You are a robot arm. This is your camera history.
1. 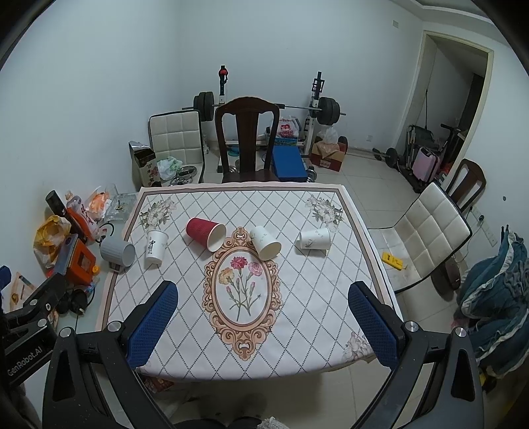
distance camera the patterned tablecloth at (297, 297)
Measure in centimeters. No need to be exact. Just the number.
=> 54
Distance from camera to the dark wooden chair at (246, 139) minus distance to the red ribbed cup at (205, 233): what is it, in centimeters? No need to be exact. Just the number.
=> 73
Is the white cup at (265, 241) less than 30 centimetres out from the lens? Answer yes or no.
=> no
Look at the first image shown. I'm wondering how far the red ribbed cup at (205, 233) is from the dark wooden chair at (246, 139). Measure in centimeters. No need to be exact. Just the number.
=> 95
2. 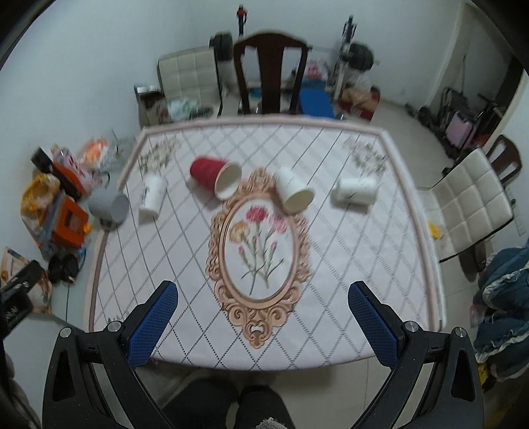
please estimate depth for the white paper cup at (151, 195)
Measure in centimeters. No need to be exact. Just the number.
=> 43
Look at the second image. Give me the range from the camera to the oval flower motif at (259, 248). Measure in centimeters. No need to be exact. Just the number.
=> 43
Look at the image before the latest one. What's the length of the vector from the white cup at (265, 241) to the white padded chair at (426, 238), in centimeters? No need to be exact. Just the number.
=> 97
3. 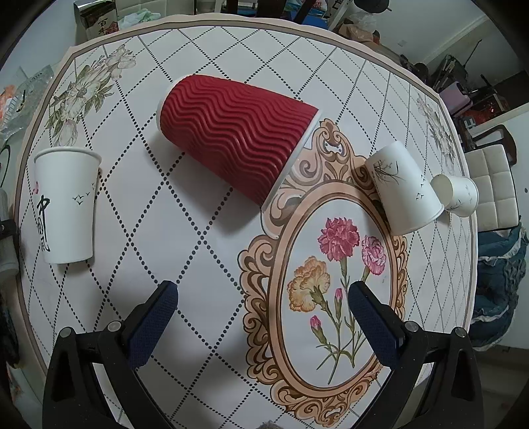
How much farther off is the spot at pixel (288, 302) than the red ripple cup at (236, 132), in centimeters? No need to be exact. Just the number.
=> 7
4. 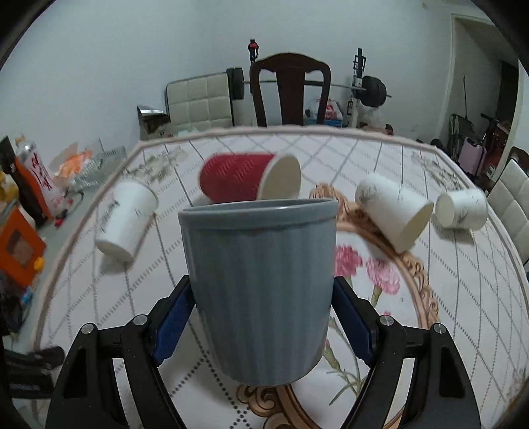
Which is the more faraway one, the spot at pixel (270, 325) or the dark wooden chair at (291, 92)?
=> dark wooden chair at (291, 92)
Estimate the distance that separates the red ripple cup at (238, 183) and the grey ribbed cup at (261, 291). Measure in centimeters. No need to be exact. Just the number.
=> 15
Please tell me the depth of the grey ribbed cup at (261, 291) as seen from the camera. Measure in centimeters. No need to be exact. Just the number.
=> 7
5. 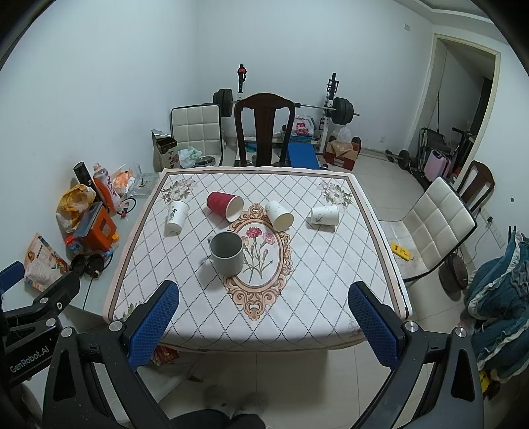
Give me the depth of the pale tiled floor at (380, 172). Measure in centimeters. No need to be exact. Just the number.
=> 238
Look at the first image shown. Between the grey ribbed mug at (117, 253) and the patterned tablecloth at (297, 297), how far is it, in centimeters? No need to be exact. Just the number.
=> 56
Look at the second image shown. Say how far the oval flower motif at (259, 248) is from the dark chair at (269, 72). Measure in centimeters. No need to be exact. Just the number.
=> 107
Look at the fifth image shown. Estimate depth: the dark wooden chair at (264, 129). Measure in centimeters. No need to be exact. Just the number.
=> 136
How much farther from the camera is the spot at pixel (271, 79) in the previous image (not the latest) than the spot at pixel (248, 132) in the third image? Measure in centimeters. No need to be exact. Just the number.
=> 151
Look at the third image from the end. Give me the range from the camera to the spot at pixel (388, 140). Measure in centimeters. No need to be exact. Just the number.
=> 24
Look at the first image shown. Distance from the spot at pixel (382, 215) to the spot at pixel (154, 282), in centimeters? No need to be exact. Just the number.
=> 207
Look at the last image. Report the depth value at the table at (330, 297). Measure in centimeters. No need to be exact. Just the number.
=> 52
